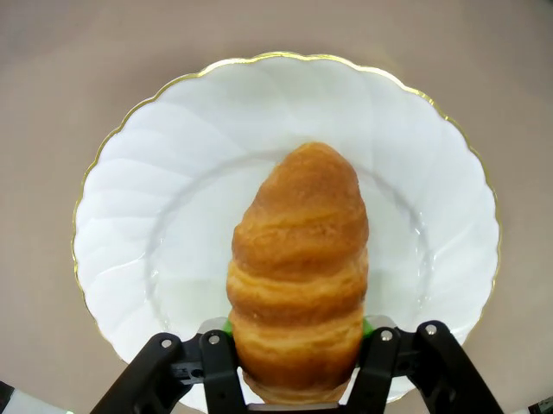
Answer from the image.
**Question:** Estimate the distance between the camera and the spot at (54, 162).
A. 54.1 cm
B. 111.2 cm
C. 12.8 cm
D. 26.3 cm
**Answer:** C. 12.8 cm

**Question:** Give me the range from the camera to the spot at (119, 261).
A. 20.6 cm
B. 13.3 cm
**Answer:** B. 13.3 cm

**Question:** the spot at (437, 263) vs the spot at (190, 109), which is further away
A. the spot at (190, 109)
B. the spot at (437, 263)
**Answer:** B. the spot at (437, 263)

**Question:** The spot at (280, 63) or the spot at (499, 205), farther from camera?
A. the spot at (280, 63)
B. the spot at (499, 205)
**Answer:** B. the spot at (499, 205)

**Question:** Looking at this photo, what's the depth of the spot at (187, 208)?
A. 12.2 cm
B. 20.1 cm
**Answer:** A. 12.2 cm

